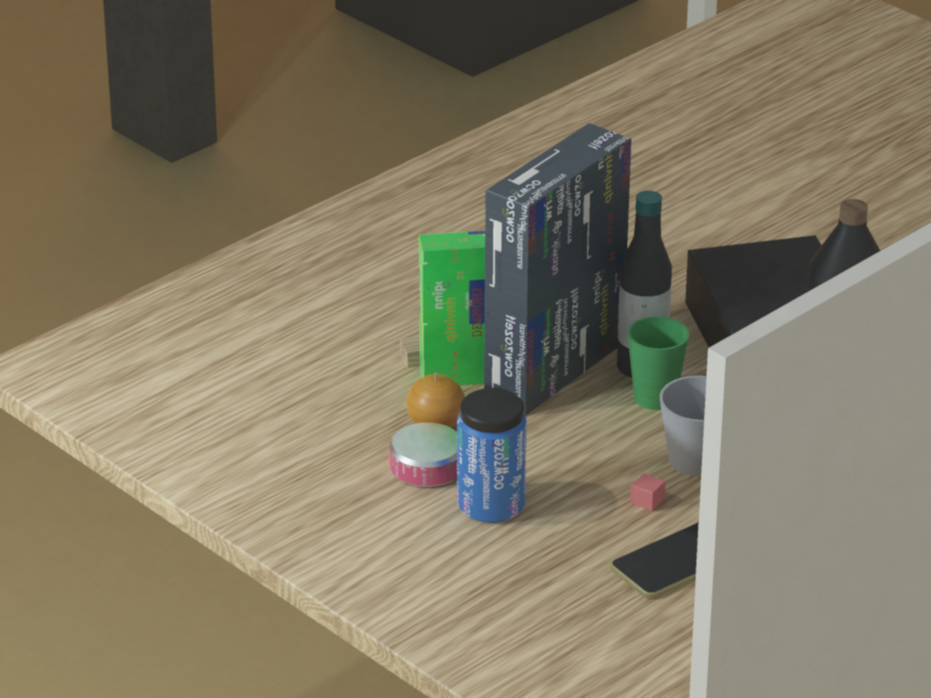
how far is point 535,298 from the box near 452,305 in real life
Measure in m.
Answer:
0.11 m
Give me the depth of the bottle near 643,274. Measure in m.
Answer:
3.60 m
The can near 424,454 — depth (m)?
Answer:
3.49 m
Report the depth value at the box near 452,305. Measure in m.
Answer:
3.60 m
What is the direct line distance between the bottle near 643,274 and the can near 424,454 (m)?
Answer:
0.34 m
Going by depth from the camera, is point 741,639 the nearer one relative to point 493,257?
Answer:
yep
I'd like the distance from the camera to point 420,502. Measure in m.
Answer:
3.47 m
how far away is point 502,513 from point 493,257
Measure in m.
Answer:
0.30 m
